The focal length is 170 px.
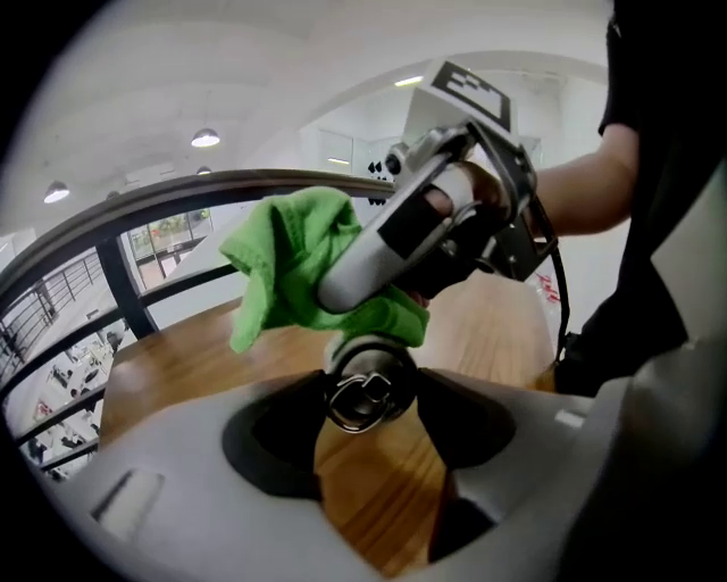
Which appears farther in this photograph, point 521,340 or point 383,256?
point 521,340

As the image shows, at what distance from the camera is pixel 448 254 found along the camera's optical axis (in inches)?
5.39

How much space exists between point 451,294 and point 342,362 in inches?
15.48

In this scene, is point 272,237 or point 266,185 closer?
point 272,237

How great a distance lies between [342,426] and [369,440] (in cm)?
11.6

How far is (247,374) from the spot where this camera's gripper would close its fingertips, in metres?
0.192

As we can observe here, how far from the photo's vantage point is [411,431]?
0.143 meters

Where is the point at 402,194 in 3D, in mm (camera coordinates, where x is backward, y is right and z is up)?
(-94, 22, 56)

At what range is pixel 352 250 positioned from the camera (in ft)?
0.321

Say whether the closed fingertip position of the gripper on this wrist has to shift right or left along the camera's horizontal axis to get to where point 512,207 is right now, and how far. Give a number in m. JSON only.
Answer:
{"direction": "right", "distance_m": 0.089}

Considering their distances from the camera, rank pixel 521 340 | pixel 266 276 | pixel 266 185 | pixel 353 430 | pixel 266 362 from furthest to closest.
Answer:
1. pixel 266 185
2. pixel 521 340
3. pixel 266 362
4. pixel 266 276
5. pixel 353 430

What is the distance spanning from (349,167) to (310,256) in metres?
3.901

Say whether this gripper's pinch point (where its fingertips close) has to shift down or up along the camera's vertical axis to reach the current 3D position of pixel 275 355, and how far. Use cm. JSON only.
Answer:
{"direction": "down", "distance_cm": 4.3}

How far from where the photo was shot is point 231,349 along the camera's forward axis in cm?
21.8

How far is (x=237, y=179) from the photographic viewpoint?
302 mm

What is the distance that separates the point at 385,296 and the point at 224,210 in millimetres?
5956

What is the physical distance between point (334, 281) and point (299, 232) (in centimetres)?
3.7

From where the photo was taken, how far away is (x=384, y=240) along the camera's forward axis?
3.77 inches

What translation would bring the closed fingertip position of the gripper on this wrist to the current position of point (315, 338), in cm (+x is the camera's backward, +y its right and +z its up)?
(-14.8, -8.7, -2.5)

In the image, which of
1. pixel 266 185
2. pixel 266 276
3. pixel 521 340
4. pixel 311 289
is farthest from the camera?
pixel 266 185

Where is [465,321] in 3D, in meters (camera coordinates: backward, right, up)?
(-0.306, 0.196, -0.064)

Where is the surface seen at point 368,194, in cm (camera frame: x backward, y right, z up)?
(-64.4, 1.3, 38.2)

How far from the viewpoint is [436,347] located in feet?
0.818

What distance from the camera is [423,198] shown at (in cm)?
9.4

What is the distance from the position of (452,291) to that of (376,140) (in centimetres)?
400.1

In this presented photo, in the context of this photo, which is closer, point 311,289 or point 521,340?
point 311,289

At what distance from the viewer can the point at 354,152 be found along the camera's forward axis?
117.12 inches
